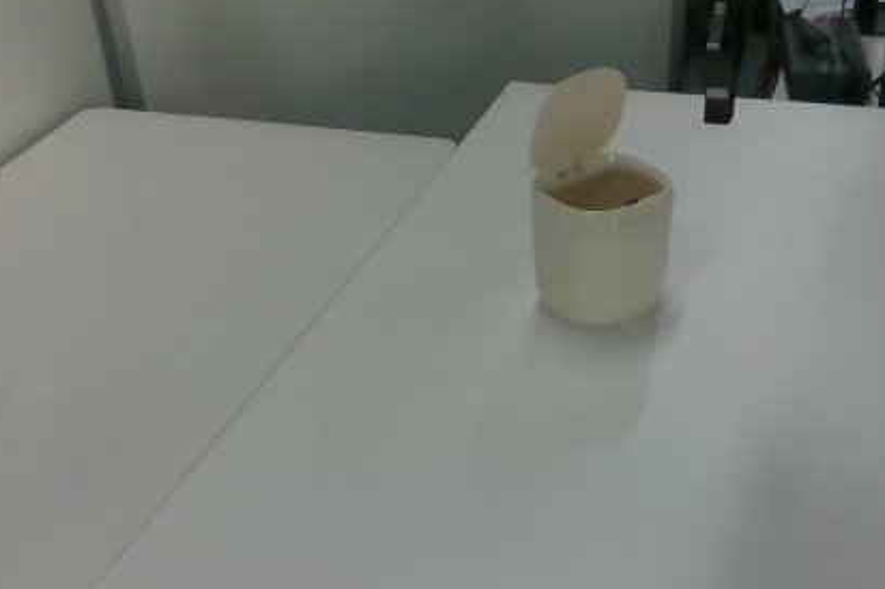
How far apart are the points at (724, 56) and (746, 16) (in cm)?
4.4
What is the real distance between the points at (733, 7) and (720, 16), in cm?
1.1
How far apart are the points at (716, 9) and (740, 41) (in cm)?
4.3
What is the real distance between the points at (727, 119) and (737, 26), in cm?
8.3
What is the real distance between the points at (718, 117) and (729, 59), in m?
0.085
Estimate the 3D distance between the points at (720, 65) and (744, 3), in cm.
5.0
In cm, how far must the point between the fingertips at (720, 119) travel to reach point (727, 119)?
1.0
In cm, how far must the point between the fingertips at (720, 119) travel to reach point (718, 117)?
1.6
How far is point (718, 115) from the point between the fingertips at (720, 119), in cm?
1.8
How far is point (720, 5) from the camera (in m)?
0.974
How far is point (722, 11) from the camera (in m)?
0.974
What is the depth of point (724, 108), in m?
1.050
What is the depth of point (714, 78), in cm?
101.8
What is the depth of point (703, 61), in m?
0.987
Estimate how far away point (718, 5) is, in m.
0.974
